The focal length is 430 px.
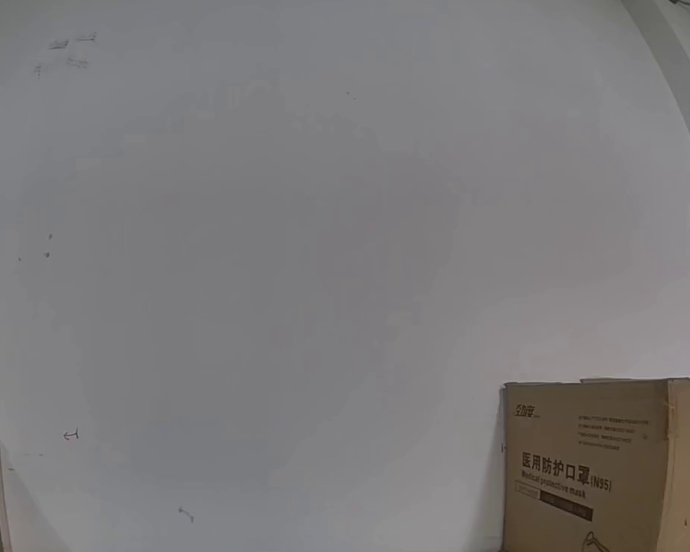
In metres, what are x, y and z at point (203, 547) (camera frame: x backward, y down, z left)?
(-0.919, 0.720, 0.365)

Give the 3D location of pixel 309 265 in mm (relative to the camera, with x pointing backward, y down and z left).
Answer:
(-1176, -29, 97)

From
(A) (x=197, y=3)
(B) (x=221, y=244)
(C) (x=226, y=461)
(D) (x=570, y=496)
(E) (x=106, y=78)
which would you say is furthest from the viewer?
(A) (x=197, y=3)

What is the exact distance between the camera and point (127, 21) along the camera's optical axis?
1.351 m

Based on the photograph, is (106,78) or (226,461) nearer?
(226,461)

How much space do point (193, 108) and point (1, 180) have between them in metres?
0.699

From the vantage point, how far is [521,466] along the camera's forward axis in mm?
1034

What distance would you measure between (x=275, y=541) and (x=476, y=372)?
73.9cm

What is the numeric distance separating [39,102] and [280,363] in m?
1.279

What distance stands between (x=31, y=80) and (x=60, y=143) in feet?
1.317

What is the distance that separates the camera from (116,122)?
121.7 centimetres

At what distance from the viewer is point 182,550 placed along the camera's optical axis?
2.973 ft

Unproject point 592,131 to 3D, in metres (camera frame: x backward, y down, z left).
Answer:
(-1.518, -0.625, -1.001)

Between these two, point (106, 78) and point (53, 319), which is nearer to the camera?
point (53, 319)

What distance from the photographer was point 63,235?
3.579 feet

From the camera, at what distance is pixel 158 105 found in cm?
125.2

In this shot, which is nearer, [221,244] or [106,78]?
[221,244]

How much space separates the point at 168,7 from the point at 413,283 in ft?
4.566

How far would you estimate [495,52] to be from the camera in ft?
5.025

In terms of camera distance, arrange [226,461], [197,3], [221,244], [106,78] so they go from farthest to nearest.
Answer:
[197,3] → [106,78] → [221,244] → [226,461]

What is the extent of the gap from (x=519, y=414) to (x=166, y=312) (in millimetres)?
1016

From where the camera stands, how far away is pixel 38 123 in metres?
1.182

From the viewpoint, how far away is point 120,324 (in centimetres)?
105.0
